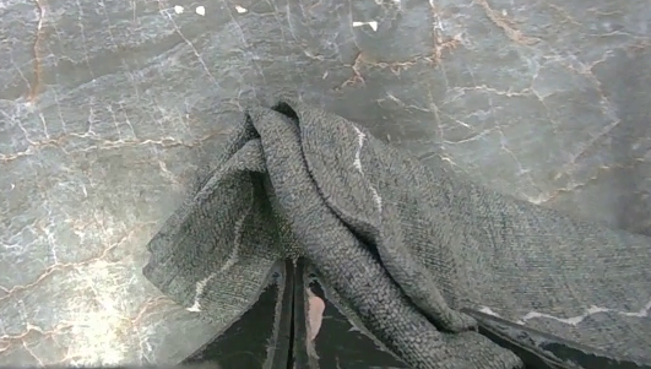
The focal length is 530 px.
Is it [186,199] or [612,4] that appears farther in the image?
[612,4]

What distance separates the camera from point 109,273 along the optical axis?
0.173 m

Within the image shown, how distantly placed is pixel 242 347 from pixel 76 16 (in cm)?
13.8

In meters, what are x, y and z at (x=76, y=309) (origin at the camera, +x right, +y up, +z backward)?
(-0.083, -0.042, -0.171)

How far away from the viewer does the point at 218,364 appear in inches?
3.01

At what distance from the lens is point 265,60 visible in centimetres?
18.5

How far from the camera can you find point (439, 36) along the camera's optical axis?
0.198 meters

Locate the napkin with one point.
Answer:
(388,218)

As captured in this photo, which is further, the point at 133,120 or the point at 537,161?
the point at 537,161

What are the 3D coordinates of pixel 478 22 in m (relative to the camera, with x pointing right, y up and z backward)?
(0.057, 0.060, -0.202)

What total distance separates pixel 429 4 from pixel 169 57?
95mm

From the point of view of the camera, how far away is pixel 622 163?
0.700 ft

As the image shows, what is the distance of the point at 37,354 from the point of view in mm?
168

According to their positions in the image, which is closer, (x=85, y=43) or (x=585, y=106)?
(x=85, y=43)

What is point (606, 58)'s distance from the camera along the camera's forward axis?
8.36 inches

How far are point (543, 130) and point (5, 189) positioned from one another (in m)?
0.192

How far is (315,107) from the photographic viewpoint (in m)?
0.187
